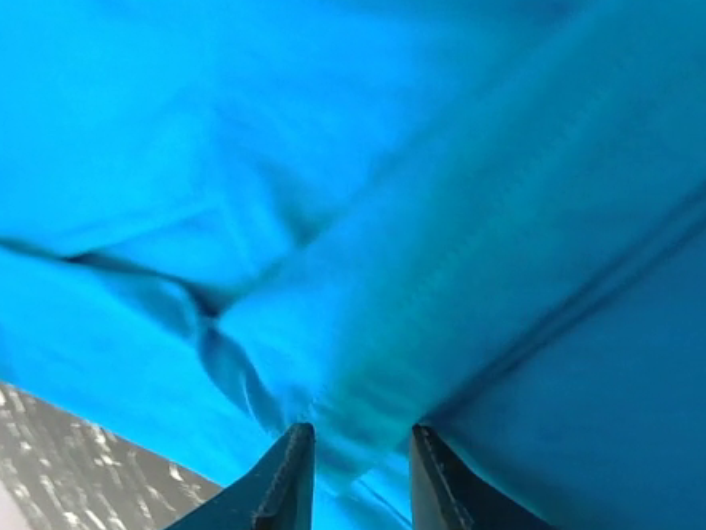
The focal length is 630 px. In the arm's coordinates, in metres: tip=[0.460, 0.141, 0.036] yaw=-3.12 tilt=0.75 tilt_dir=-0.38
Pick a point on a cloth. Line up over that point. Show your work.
Cloth: at (540, 211)
Going straight down, the gripper lands at: (383, 415)
Gap right in the image ≈ 0.029 m
Gap up in the image ≈ 0.057 m
Image right, in the arm's axes = (cos(yaw), sin(yaw)) = (cos(-3.12), sin(-3.12)) = (-1.000, -0.022)
Image up, in the arm's axes = (-sin(yaw), cos(yaw)) = (0.022, -1.000)
Move = gap right * image right + gap up * image up = 0.029 * (-1.000, -0.022) + 0.057 * (0.022, -1.000) = (-0.028, -0.058) m
New position = tip + move = (0.460, 0.141) + (-0.028, -0.058) = (0.432, 0.083) m
Length of the move = sqrt((-0.028)^2 + (-0.058)^2) = 0.064 m
Lined up already (within 0.02 m)? 0.064 >= 0.02, so no
